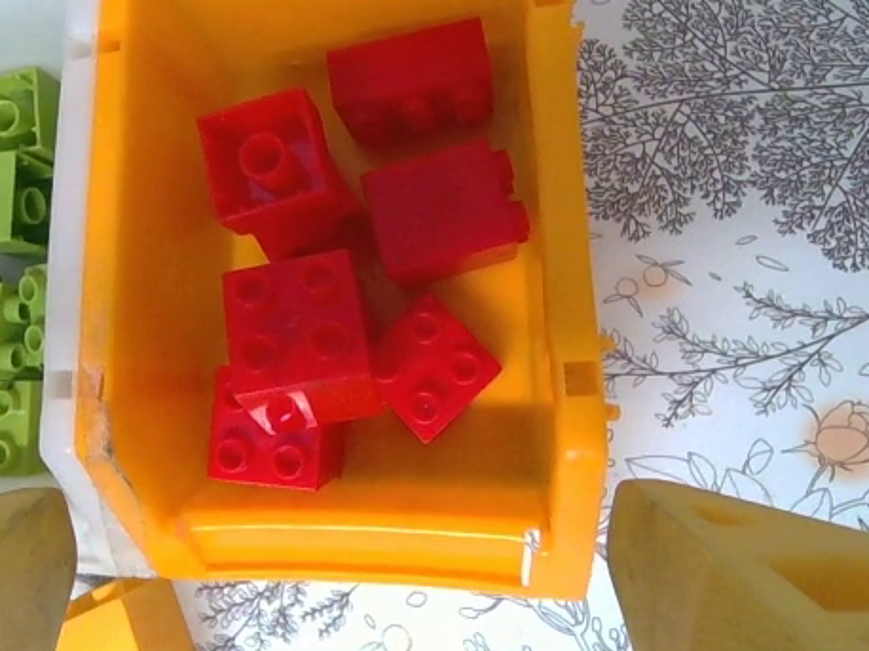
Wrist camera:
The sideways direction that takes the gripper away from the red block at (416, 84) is left.
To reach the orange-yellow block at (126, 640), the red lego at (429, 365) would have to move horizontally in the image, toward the left.
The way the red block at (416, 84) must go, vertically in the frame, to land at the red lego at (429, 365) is down.
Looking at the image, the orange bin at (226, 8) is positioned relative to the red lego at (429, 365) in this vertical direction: up.
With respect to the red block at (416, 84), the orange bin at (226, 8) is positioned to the left in the frame.
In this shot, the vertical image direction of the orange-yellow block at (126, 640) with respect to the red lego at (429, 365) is down.
